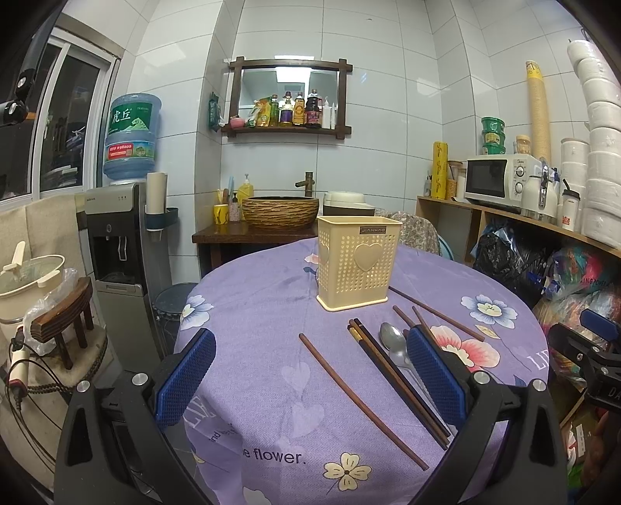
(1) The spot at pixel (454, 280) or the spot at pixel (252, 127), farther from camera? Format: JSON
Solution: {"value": "spot at pixel (252, 127)"}
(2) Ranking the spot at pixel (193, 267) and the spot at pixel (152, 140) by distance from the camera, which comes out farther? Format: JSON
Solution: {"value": "spot at pixel (193, 267)"}
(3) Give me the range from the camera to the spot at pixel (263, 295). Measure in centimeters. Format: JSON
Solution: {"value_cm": 44.7}
